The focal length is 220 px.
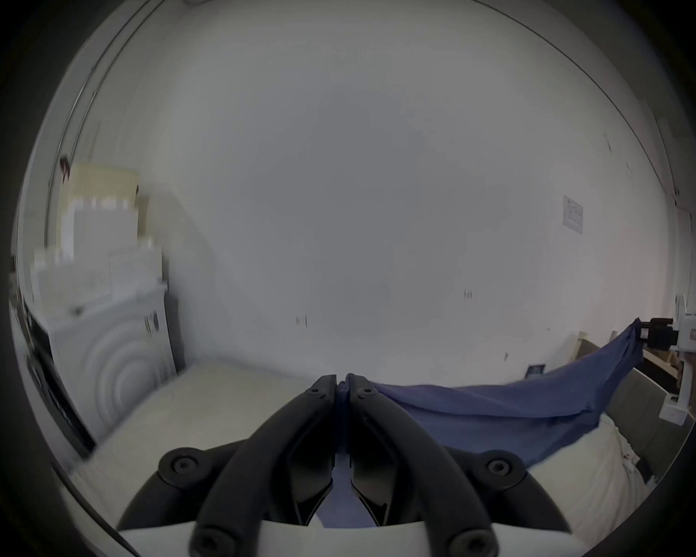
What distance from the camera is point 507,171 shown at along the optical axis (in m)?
0.71

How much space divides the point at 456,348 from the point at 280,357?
0.76 meters

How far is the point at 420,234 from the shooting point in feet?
2.52

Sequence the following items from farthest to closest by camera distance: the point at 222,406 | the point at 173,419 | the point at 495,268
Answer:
the point at 495,268
the point at 222,406
the point at 173,419

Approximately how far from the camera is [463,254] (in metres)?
0.78

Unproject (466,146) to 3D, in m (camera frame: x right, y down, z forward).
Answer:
(0.479, -0.535, 0.699)

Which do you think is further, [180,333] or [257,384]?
[180,333]

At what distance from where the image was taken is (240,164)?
0.73 m

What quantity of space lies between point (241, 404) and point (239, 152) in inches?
37.33

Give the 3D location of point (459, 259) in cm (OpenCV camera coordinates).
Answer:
(43.3, -7.6, 78.2)

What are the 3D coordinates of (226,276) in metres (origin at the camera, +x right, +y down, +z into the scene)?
(-0.499, -0.008, 0.812)

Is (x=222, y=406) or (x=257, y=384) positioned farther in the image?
(x=257, y=384)

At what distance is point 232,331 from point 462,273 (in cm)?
98.6

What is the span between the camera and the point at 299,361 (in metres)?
0.86

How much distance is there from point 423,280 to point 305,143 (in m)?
0.68

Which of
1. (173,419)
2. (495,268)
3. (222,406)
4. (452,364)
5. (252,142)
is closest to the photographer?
(173,419)

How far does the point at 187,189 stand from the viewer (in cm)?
75.0

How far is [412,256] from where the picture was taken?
0.78 meters

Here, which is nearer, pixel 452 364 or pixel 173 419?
pixel 173 419

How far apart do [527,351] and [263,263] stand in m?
1.34

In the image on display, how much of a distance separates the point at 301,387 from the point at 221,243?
0.67 m

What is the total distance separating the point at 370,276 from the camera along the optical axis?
0.80 meters

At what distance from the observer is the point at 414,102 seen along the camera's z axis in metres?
0.67
